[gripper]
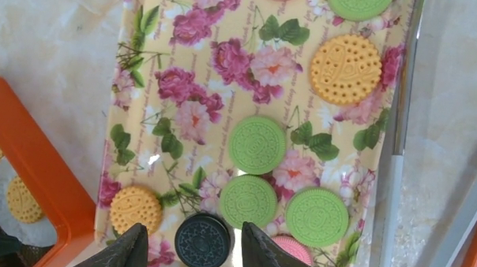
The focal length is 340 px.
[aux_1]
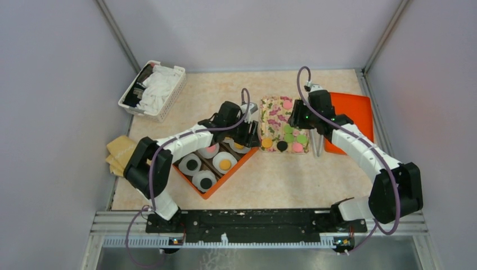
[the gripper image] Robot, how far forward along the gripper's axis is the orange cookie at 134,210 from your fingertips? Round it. 0.09 m
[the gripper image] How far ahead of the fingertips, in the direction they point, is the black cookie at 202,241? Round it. 0.06 m
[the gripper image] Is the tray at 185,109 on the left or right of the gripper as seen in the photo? left
